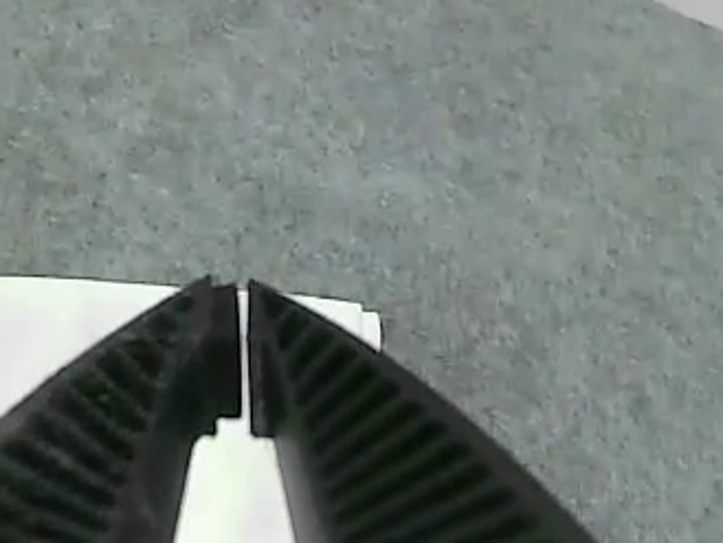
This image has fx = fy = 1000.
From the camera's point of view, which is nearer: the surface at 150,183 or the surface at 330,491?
surface at 330,491
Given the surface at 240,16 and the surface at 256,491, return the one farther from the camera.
surface at 240,16
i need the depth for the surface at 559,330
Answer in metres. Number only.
0.349
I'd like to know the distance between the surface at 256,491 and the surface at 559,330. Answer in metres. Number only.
0.145
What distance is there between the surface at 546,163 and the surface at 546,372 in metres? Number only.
0.086
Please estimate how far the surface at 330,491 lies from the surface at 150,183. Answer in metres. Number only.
0.202
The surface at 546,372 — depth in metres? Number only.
0.338
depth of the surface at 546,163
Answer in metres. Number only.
0.381
